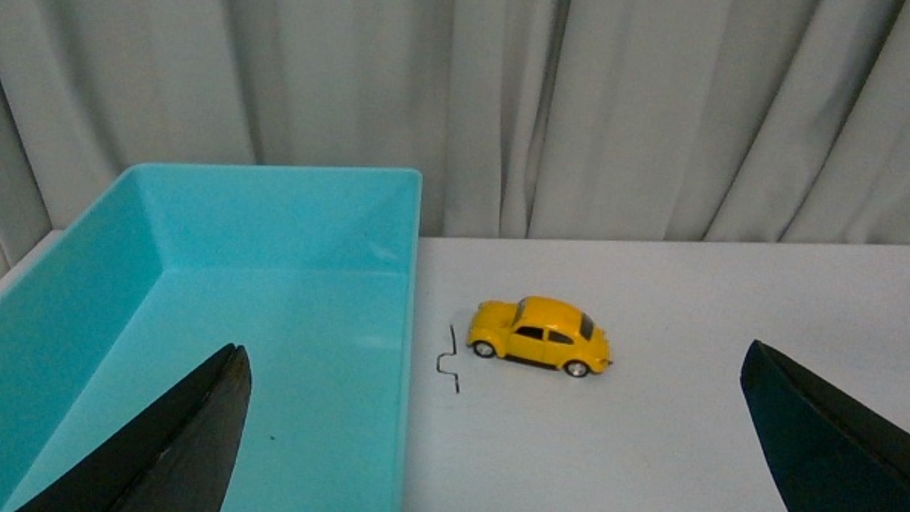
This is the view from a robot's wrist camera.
> What side-to-side motion aligns the claw with the toy at (540, 334) in cm? Positive means right.
+7.1
> What's the remaining forward stroke to the toy at (540, 334) in cm?
26.7
